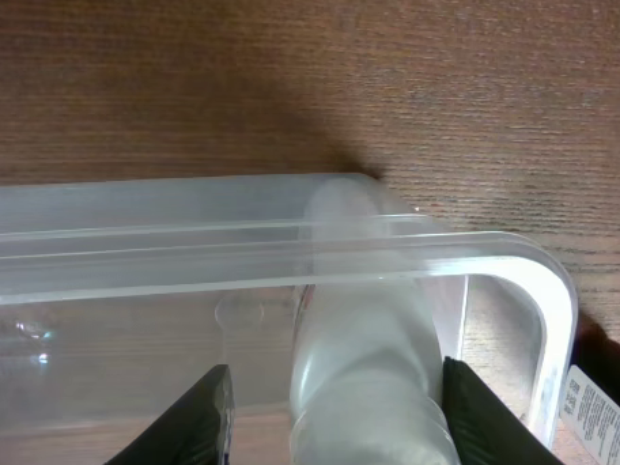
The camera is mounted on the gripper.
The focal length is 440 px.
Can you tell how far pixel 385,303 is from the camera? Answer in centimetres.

8.6 centimetres

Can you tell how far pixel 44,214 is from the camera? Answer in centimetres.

16.6 centimetres

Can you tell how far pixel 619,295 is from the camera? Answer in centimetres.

21.0 centimetres

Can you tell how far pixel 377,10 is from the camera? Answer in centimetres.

15.4 centimetres

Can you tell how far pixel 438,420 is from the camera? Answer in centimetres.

7.8 centimetres

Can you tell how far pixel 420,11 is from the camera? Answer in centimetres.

15.6 centimetres

